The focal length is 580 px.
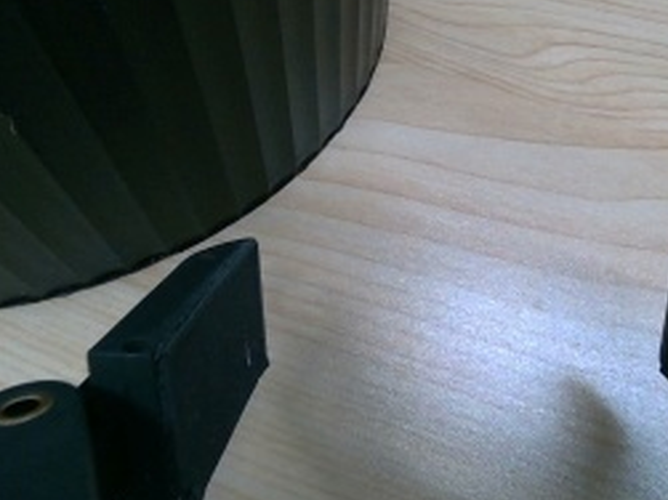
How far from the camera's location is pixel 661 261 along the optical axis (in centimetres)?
12.2

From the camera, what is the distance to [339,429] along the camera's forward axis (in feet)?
0.36

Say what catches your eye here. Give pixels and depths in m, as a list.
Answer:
- bin wall (91, 86): 0.087 m

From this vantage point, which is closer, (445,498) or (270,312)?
(445,498)

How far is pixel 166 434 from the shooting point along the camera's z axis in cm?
6.6

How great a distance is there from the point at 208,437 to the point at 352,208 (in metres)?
0.07

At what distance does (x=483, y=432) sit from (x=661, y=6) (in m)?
0.14

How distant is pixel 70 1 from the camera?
0.248ft

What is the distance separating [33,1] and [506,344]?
0.10 meters

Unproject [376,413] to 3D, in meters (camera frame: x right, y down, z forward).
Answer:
(0.008, 0.031, 0.110)

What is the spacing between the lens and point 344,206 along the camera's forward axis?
0.13m

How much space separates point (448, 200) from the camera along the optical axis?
13.3 centimetres

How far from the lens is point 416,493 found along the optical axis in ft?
0.34

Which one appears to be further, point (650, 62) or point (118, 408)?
point (650, 62)

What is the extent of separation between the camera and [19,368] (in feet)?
0.39

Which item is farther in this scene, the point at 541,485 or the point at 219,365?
the point at 541,485

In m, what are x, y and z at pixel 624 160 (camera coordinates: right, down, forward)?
(0.073, -0.022, 0.137)

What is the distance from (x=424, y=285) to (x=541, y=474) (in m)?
0.04
